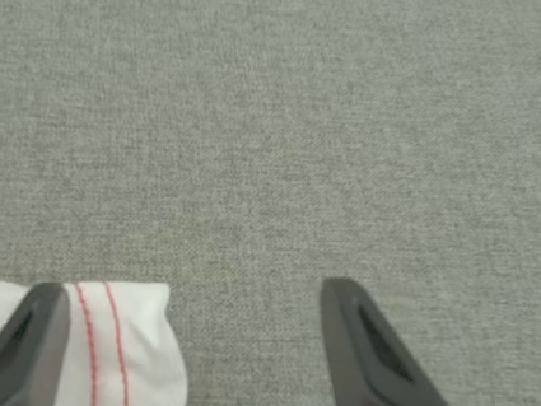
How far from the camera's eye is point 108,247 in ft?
0.506

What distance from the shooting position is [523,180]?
0.206 m

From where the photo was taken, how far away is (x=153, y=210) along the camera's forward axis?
165 mm

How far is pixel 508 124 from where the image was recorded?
0.220m

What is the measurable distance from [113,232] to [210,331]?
0.118ft

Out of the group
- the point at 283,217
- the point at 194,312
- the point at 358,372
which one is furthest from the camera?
the point at 283,217

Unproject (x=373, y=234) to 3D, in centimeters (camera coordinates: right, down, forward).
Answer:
(2.7, 0.9, 17.8)

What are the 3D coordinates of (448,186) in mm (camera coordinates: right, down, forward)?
(51, -4, 196)

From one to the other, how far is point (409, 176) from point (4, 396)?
0.144m

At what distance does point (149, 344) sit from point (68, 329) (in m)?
0.015

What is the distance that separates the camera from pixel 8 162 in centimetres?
16.2

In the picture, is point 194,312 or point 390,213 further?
point 390,213

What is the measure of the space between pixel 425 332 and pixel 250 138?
7.3cm

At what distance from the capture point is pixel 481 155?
0.208 metres

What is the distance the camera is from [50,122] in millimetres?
174

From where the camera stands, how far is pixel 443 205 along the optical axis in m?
0.191

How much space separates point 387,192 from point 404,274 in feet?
0.089

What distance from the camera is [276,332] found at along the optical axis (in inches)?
6.01

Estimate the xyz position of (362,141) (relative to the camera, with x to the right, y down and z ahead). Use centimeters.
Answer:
(2.7, -1.8, 19.9)

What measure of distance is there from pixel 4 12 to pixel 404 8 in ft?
0.472

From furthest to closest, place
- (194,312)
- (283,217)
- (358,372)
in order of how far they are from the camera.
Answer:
(283,217), (194,312), (358,372)

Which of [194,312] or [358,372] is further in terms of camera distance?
[194,312]

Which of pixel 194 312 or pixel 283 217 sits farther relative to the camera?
pixel 283 217
